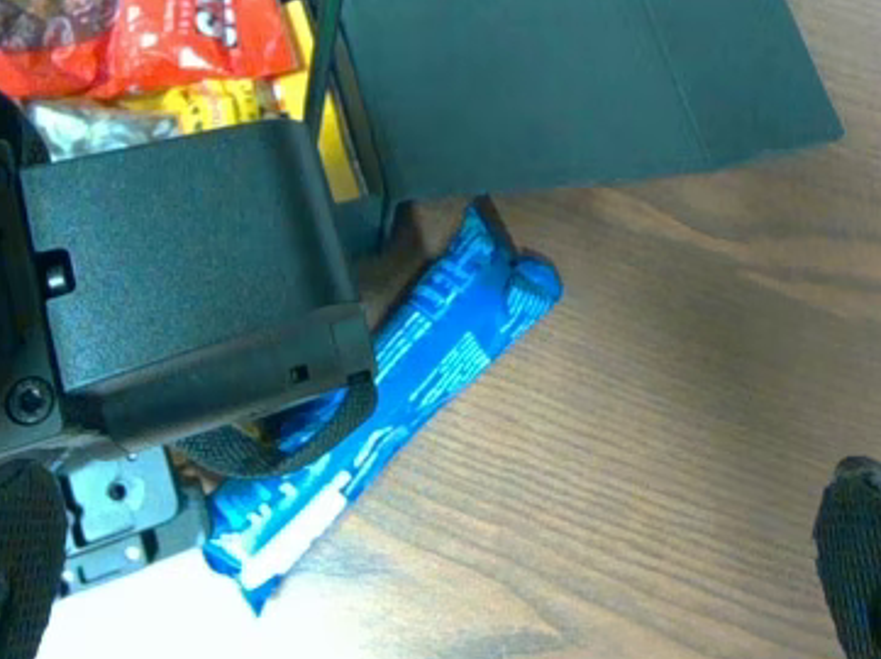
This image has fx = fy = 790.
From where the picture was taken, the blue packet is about 32.2 cm away.
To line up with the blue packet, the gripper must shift right.
